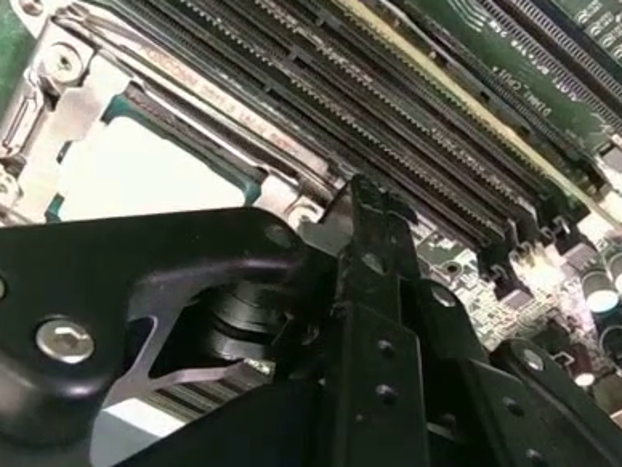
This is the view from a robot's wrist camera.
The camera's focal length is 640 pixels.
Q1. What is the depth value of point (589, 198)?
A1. Roughly 147 millimeters.

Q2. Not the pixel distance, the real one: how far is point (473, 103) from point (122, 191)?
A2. Roughly 91 millimeters.

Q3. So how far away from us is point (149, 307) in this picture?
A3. Roughly 88 millimeters.

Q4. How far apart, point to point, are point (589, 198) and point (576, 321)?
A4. Roughly 54 millimeters.

